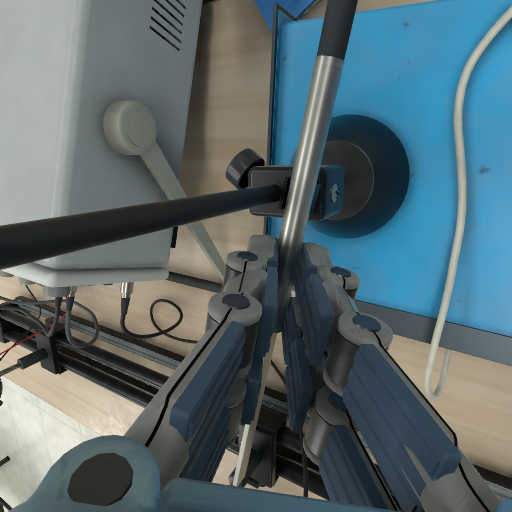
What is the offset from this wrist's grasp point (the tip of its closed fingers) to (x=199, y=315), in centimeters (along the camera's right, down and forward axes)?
(-10.7, 8.1, 44.5)

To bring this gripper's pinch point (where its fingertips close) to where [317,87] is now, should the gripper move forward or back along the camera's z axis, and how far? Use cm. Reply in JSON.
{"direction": "back", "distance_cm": 2.3}

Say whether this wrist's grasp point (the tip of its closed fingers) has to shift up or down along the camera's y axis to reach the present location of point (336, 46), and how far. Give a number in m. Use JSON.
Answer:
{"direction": "up", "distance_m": 0.093}

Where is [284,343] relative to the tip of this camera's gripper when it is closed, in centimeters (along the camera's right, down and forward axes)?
(0.2, 1.8, 0.6)

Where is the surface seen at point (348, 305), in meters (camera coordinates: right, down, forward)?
(0.029, 0.015, 0.108)

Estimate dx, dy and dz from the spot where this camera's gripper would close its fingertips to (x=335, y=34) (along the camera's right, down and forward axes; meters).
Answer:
(0.017, -0.096, -0.029)

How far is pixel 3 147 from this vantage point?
332mm

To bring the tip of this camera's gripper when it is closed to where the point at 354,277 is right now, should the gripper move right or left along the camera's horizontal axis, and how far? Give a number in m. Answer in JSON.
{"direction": "right", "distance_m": 0.025}

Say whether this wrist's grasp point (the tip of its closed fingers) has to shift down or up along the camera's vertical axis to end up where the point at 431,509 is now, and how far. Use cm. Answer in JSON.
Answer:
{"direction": "down", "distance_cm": 2.3}

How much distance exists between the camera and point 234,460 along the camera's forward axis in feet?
2.094

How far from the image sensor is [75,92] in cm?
28.7

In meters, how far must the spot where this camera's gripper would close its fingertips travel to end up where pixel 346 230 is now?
0.168

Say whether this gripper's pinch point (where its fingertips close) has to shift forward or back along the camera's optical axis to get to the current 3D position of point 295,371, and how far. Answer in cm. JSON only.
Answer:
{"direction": "back", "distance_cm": 2.7}

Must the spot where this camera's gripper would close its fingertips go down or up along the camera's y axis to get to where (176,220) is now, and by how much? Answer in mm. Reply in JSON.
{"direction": "up", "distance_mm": 33}

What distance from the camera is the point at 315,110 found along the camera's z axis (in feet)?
0.416

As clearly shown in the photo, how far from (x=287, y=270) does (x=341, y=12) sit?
95 millimetres

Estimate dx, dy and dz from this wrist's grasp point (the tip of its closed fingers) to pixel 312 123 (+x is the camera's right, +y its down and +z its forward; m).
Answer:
(0.010, -0.070, -0.019)

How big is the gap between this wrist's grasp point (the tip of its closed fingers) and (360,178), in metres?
0.159
